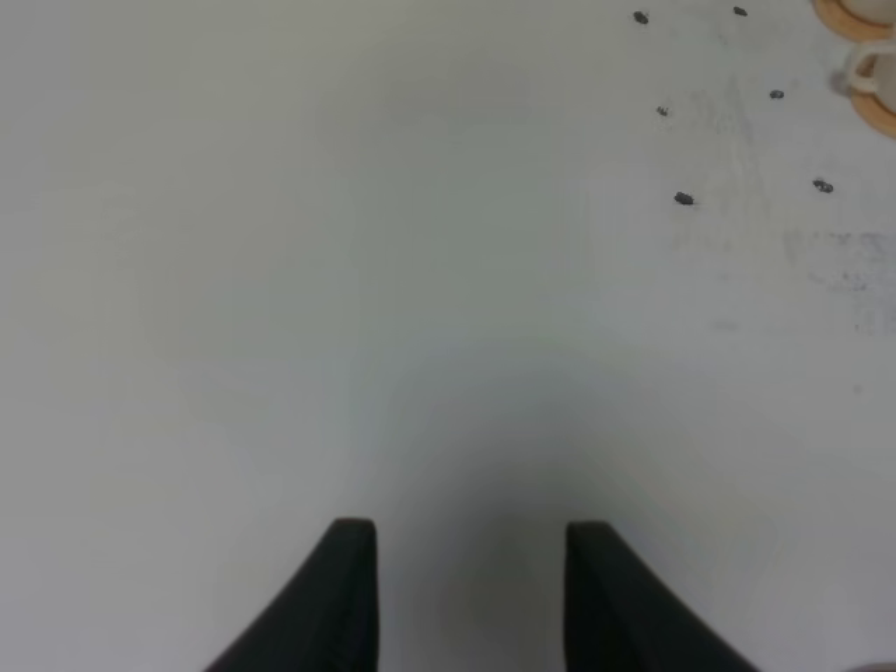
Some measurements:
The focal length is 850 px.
The handle at [865, 49]: nearer than 69 centimetres to the end effector's fingertips? Yep.
